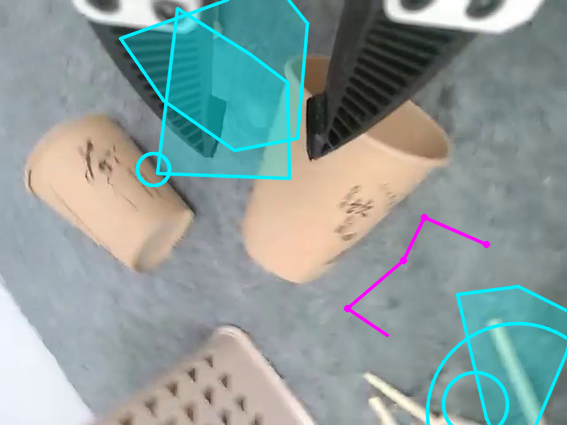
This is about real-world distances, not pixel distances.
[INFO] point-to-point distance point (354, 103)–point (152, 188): 172 mm
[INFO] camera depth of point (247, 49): 229 mm
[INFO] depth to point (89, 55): 301 mm
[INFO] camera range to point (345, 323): 231 mm
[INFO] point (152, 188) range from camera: 246 mm
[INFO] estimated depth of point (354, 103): 103 mm
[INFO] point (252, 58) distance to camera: 229 mm
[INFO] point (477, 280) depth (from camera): 189 mm
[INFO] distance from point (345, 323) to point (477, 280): 76 mm
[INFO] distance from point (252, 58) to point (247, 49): 7 mm
